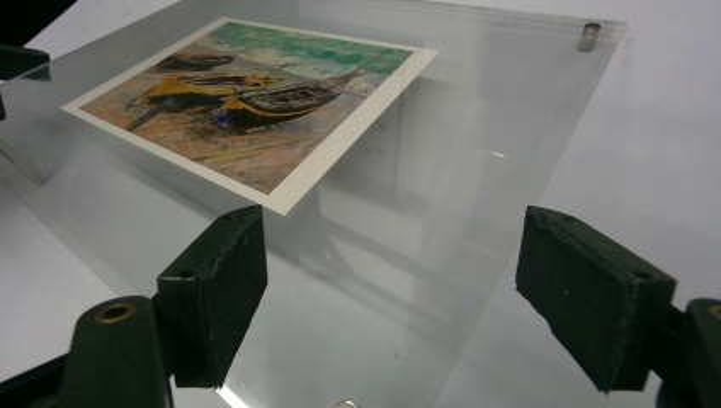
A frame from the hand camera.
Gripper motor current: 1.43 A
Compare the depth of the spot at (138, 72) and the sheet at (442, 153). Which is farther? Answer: the spot at (138, 72)
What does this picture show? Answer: A white-bordered print of boats lies on a clear, see-through panel above a pale surface, with your dark gripper jaws in the foreground.
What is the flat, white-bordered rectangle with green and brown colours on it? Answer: It's a print of a painting of boats on a shore.
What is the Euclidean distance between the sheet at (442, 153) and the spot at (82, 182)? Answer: 10.0 inches
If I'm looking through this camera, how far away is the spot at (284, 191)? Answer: 5.6 inches
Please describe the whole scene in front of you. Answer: Your two dark gripper jaws are open, one on each side of the view. Beyond them is a clear panel with a small cylindrical metal-looking fitting near a far corner and a white-bordered picture of boats lying on it. The surface underneath is plain and pale, and shadows show through the panel.
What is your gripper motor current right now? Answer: 1.43 A
